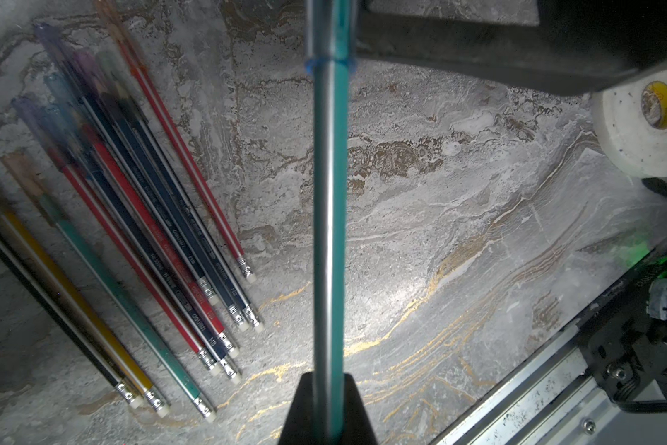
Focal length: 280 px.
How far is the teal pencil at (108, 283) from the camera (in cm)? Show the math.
Real span ≈ 19.2 cm
Edges: (18, 170), (214, 417)
Apparent span = √((214 - 18)² + (417 - 170)²) = 315 px
Distance from the camera = focal length · real span / apparent span = 280 · 19.2 / 315 = 17.1 cm
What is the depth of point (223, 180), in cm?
19.5
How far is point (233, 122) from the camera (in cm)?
19.7
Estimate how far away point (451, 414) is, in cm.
22.3
